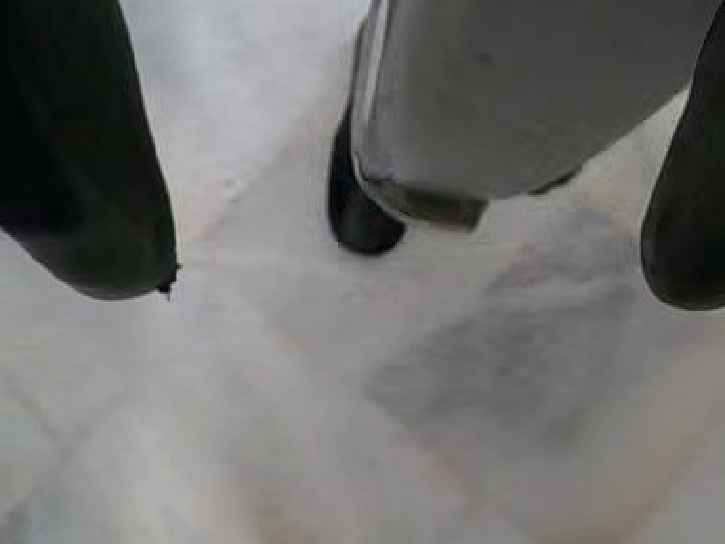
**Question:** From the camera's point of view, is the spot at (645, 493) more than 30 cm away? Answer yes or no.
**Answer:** yes

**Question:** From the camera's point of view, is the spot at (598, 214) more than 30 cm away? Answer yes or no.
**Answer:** yes

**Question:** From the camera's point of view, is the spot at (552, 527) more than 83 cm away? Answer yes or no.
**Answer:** no

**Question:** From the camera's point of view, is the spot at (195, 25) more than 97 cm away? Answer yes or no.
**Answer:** no

